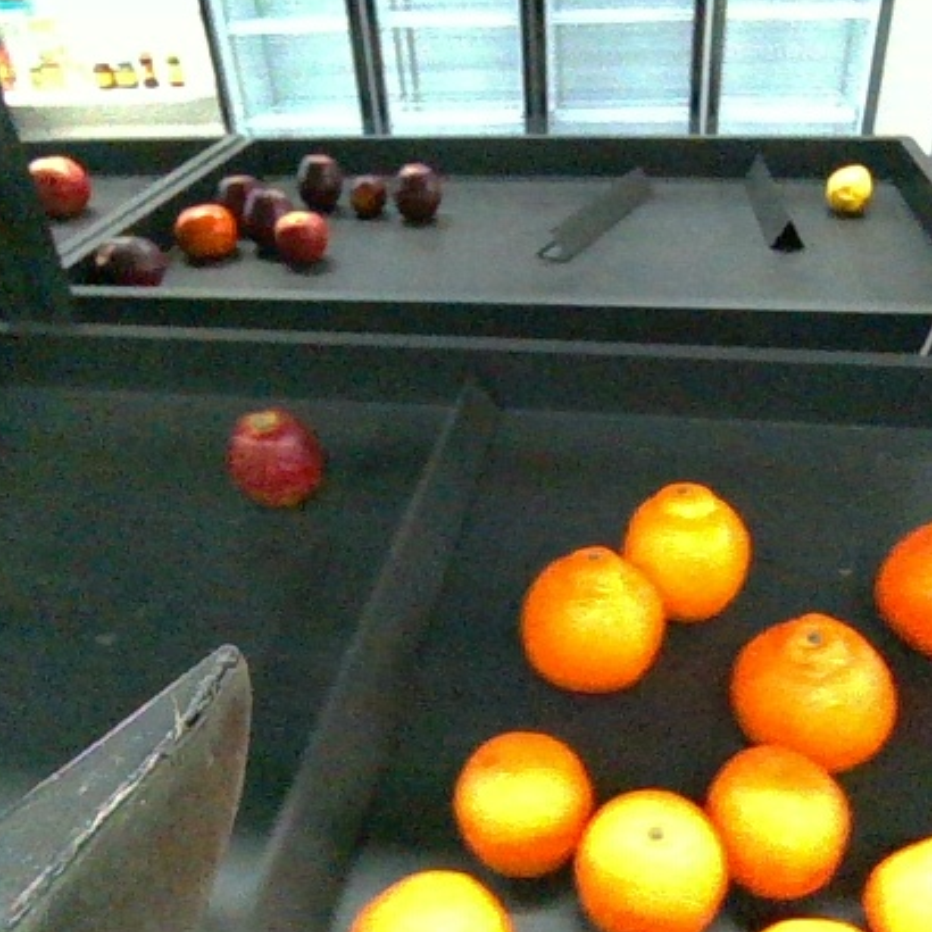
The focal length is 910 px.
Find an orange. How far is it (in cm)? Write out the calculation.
Location: (812, 689)
Edge pixels: (735, 657), (894, 720)
Size in pixels = √((894 - 735)² + (720 - 657)²) = 171 px
True size ≈ 9.8 cm
Distance = focal length · true size / size in pixels = 910 · 9.8 / 171 = 52.2 cm
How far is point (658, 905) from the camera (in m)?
0.43
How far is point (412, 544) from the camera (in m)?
0.67
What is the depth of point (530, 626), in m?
0.60
